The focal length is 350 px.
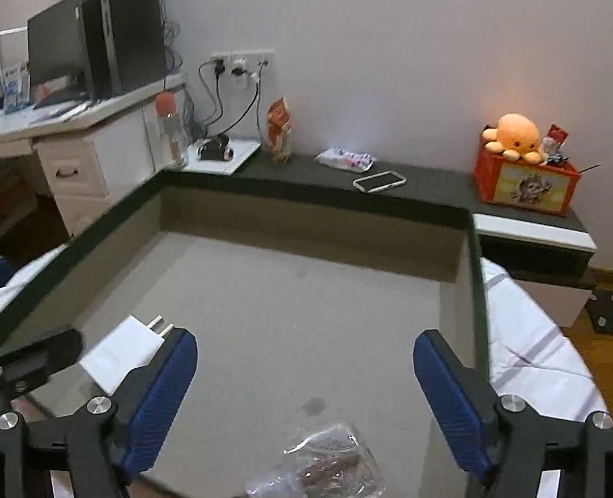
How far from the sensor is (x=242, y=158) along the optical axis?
115.8 cm

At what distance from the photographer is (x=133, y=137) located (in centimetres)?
98.7

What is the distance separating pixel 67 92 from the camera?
1.129m

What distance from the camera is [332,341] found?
0.219 m

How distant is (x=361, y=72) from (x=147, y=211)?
0.983m

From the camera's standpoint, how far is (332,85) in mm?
1094

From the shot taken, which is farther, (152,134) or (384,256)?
(152,134)

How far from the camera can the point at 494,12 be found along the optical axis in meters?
0.796

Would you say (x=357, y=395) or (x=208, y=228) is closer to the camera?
(x=357, y=395)

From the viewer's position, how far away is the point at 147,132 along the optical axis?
1.044 m

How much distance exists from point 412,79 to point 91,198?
3.591 feet

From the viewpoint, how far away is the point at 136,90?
96.1cm

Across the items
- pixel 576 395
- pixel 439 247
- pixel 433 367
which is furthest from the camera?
pixel 439 247

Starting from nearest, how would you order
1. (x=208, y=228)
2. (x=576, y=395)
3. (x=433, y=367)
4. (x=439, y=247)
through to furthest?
(x=433, y=367)
(x=576, y=395)
(x=439, y=247)
(x=208, y=228)

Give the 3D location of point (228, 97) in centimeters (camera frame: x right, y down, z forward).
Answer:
(-28.8, -56.3, 119.2)

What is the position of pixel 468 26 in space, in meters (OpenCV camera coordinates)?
(0.514, -0.697, 0.853)

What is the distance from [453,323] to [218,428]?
160 millimetres

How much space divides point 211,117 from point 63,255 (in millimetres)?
1183

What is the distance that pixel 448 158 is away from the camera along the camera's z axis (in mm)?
1139

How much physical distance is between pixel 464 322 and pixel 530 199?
3.162 feet

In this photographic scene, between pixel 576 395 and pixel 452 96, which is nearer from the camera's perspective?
pixel 576 395

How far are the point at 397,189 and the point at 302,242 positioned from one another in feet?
2.666

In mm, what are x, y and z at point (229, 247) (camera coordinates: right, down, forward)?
(-66, -1, 297)
